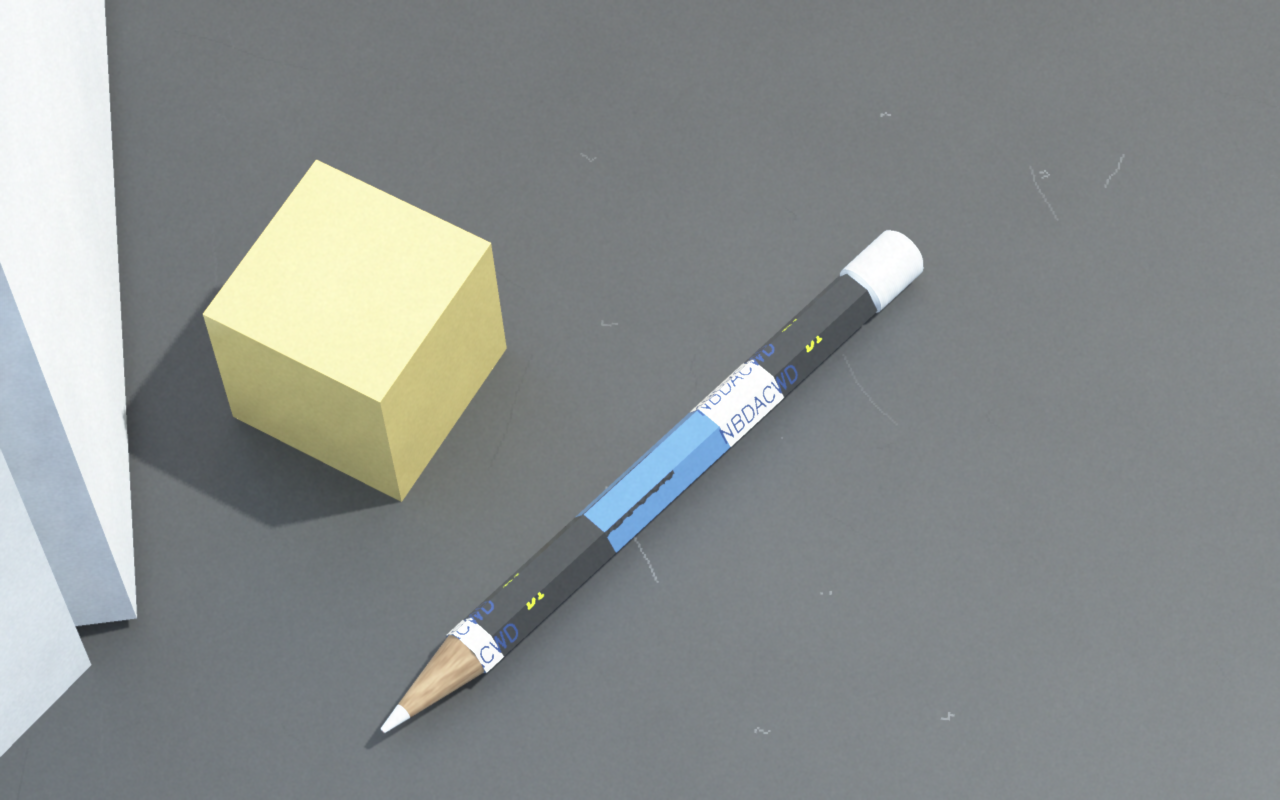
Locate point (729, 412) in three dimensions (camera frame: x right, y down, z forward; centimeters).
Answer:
(1.7, 0.2, 64.6)

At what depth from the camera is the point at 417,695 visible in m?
0.623

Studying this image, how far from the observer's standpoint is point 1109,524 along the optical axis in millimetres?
642

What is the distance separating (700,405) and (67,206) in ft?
0.404

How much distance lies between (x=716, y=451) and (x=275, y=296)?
3.42 inches

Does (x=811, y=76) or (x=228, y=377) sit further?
(x=811, y=76)

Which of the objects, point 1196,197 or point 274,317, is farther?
point 1196,197

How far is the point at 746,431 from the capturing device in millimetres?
649

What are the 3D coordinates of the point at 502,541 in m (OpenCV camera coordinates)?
(-0.026, 0.026, 0.646)

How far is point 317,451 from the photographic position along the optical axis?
653 mm

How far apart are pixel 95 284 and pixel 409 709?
98mm

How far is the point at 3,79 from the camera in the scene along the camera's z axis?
0.556 metres

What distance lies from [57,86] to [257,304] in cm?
5.3

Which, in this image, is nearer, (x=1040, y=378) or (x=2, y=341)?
(x=2, y=341)

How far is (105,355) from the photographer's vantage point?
640 mm

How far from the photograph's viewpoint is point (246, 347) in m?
0.630

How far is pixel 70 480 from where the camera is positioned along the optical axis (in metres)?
0.590
